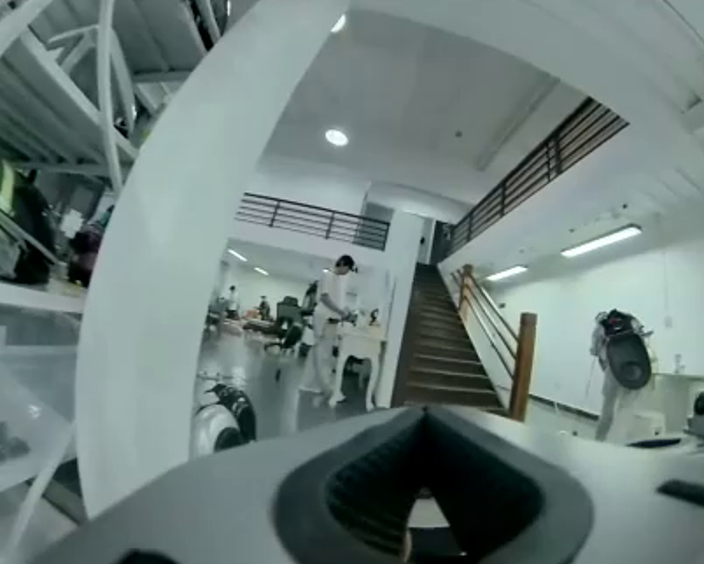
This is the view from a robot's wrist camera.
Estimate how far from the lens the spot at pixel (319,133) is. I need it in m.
6.265 meters
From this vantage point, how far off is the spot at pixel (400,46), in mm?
3712 millimeters
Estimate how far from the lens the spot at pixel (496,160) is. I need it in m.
5.628 meters
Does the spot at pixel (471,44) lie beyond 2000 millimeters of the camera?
yes
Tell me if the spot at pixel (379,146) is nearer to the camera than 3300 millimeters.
no
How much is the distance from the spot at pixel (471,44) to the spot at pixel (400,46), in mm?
1264 millimeters
